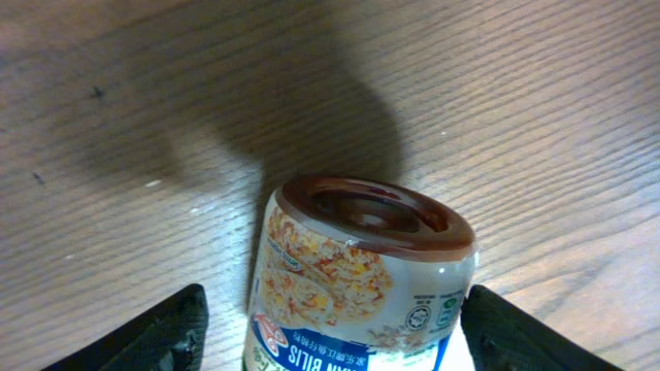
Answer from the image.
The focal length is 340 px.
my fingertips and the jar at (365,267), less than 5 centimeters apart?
yes
